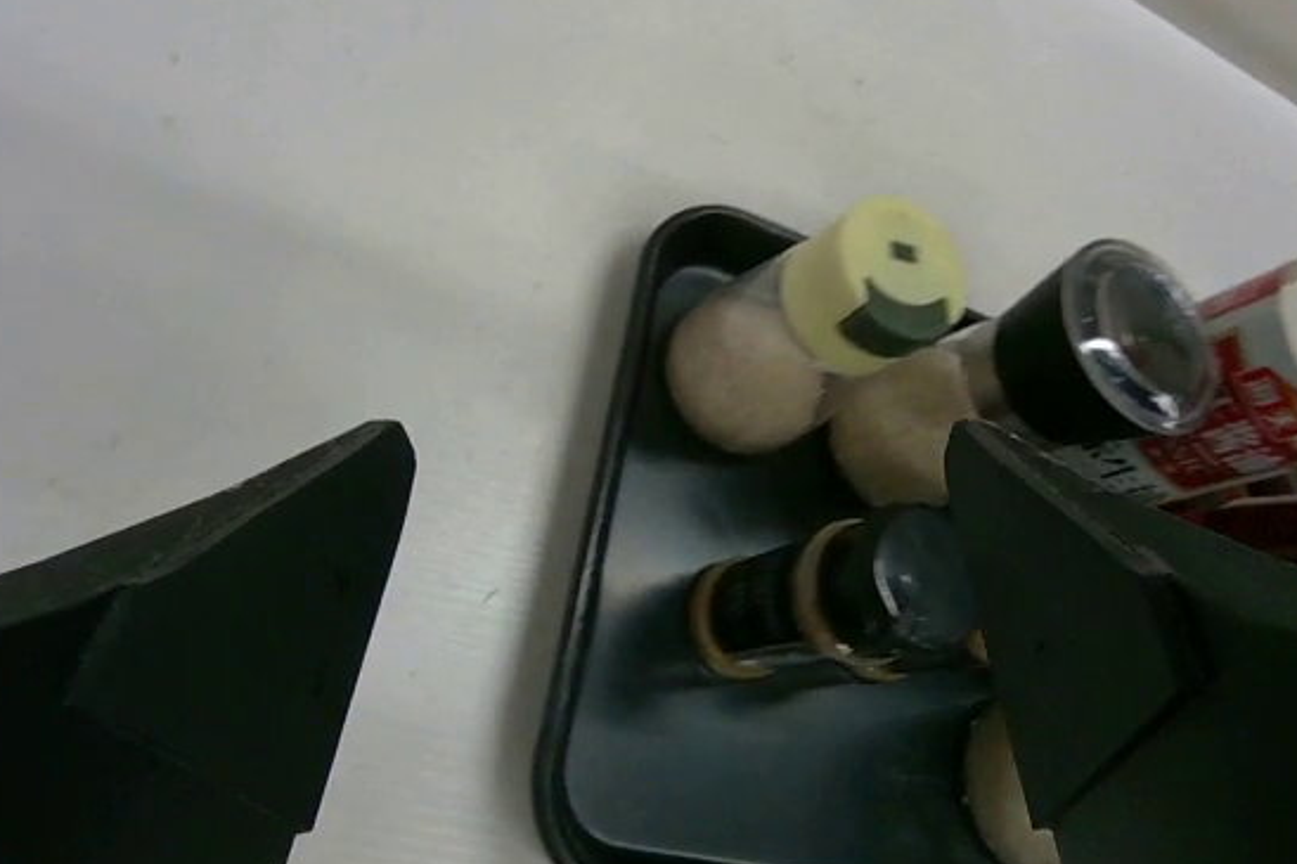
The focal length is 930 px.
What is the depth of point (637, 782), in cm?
28.7
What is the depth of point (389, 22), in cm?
34.6
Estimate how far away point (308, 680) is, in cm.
11.5
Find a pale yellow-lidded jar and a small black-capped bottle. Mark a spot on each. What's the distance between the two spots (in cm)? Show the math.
Pale yellow-lidded jar: at (760, 363), depth ≈ 30.0 cm
Small black-capped bottle: at (872, 597), depth ≈ 23.0 cm
Difference across the image ≈ 6.1 cm
Depth difference = 30.0 - 23.0 = 7.0 cm
Distance = sqrt(difference across the image^2 + depth difference^2) = sqrt(6.1^2 + 7.0^2) = 9.3 cm
